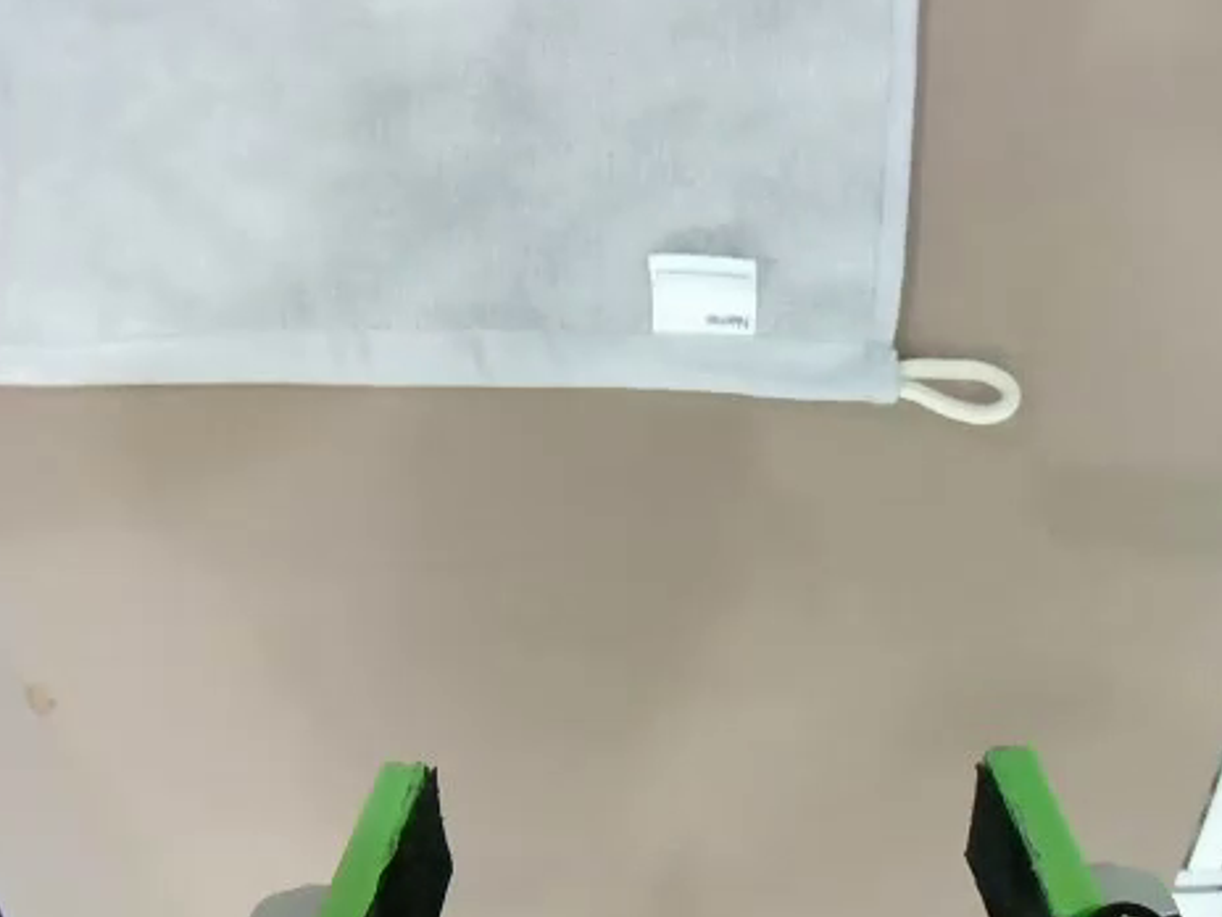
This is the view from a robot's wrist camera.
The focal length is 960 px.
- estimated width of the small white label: 3.1 centimetres.
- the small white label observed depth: 27.6 centimetres.
